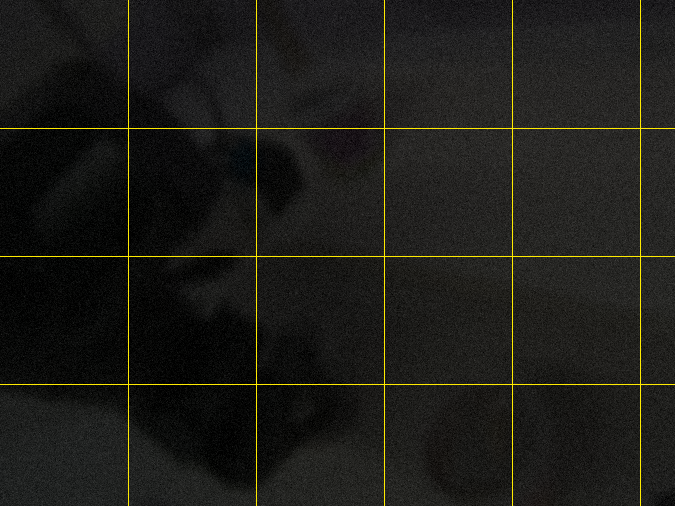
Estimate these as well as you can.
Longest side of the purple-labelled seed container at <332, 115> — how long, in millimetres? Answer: 89
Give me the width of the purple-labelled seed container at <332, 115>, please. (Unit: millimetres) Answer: 61
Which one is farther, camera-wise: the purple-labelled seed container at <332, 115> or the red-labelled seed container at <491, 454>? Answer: purple-labelled seed container
